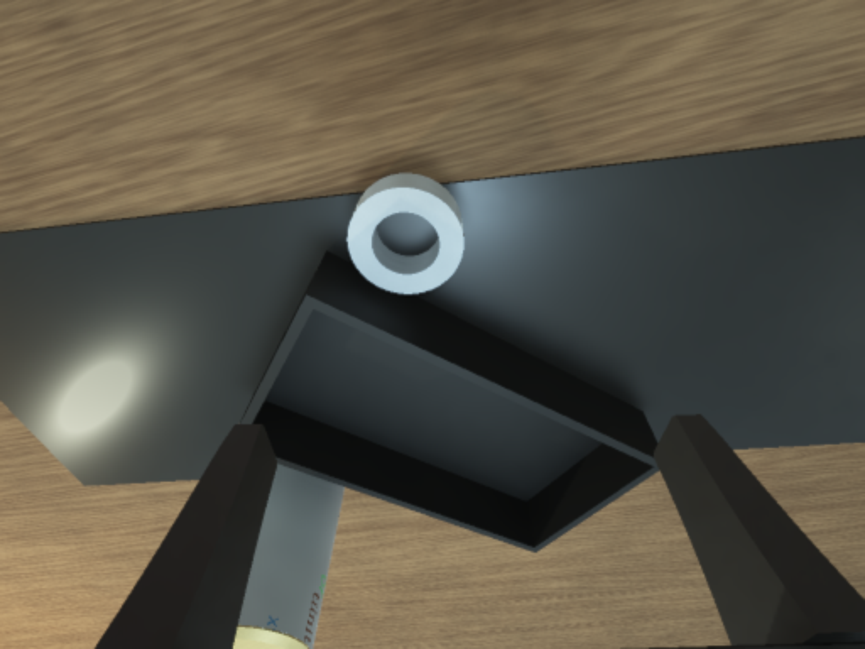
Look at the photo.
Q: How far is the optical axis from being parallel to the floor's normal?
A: About 37°
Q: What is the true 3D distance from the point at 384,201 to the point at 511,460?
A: About 21 cm
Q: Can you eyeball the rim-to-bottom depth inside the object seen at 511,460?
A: About 4 cm
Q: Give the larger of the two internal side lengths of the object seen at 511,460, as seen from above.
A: About 22 cm
